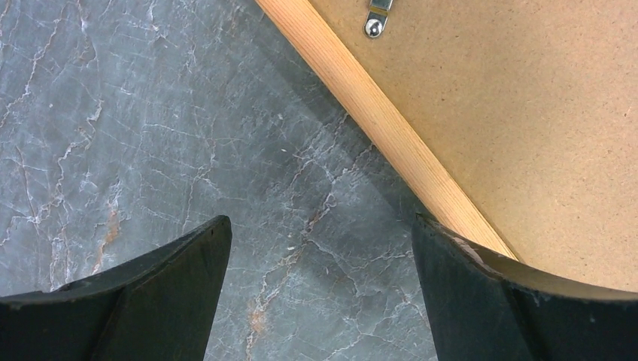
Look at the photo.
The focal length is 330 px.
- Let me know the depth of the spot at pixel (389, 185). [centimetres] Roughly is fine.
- Seen from the camera, the spot at pixel (389, 185) lies at a depth of 15 cm.
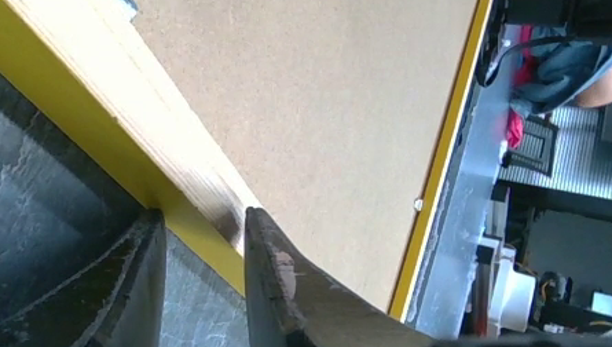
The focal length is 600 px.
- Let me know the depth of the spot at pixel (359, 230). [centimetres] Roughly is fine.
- Seen from the camera, the spot at pixel (359, 230) lies at a depth of 30 cm.
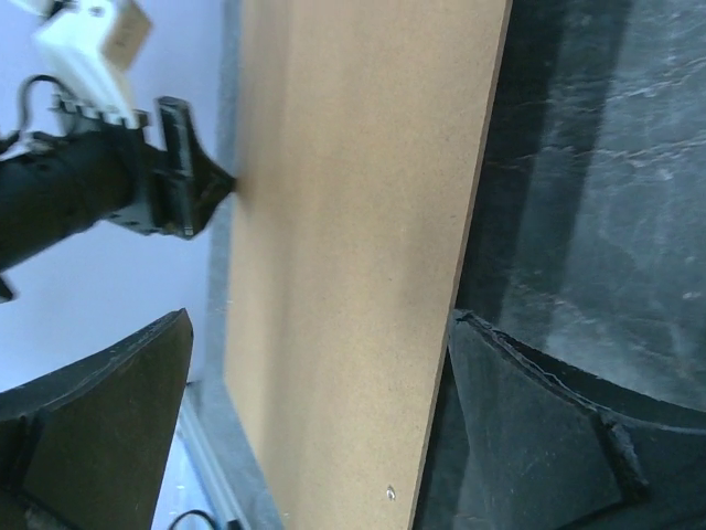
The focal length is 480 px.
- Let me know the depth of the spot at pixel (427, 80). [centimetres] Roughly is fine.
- Seen from the camera, the spot at pixel (427, 80) lies at a depth of 20 cm.
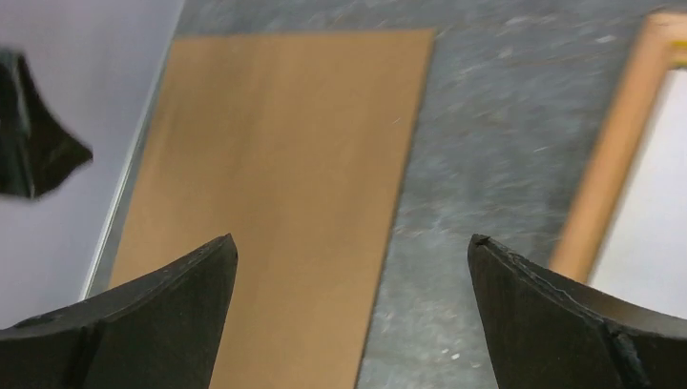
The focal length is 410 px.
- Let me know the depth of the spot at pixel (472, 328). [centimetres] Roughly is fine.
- Seen from the camera, the spot at pixel (472, 328) lies at a depth of 26 cm.
